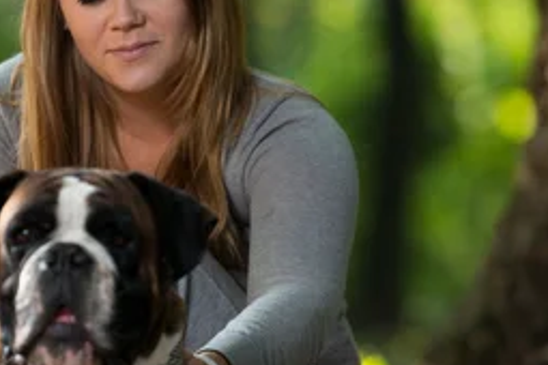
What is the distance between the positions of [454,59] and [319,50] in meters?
3.80

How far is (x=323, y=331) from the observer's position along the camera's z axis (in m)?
9.37

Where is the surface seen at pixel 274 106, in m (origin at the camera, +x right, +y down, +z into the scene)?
(0.00, -0.20, 10.07)

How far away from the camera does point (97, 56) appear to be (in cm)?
981

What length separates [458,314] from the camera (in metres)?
15.9

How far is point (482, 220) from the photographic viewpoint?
4973 centimetres

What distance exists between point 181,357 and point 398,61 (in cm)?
2753

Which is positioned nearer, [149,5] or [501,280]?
[149,5]

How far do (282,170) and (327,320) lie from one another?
57 cm

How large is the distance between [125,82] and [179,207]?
189cm

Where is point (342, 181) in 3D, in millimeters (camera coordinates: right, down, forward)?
(178, -3, 9924)

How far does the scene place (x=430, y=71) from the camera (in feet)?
138

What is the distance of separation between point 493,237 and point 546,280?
2.69ft

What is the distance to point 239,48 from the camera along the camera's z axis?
10098mm

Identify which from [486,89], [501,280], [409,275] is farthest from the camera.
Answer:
[486,89]

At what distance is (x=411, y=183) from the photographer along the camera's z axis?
37403 millimetres

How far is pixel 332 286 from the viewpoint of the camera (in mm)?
9554

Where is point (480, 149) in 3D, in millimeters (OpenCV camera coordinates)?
(2635, -425, 49075)

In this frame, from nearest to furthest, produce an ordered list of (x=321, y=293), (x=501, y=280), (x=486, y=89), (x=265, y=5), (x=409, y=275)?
(x=321, y=293)
(x=501, y=280)
(x=409, y=275)
(x=486, y=89)
(x=265, y=5)

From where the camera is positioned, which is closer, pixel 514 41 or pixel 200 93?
pixel 200 93

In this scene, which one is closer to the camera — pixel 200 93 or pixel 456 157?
pixel 200 93

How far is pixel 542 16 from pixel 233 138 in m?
5.80

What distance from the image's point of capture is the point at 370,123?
41.9 meters
